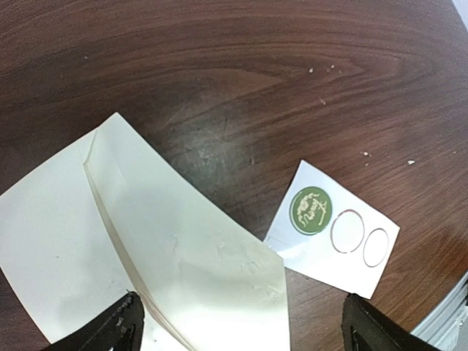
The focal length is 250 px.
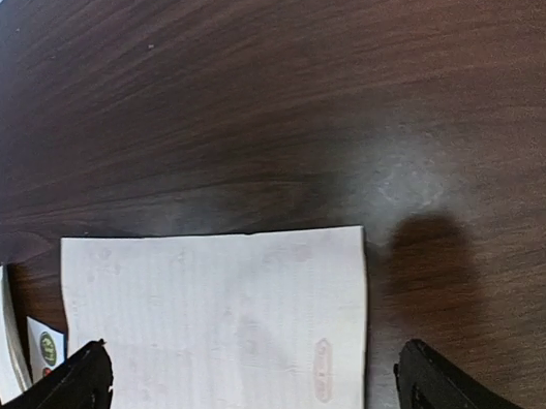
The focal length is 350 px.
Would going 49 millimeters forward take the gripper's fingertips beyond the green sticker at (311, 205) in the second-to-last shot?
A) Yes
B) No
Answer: B)
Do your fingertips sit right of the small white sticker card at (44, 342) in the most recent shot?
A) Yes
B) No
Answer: A)
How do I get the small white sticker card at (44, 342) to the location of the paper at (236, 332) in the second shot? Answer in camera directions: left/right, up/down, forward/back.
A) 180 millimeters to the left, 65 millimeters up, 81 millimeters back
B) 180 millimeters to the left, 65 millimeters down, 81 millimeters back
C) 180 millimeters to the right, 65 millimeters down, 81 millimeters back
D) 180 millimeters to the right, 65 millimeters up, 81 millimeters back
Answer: D)
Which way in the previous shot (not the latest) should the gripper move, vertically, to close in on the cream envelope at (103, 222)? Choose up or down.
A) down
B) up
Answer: B)
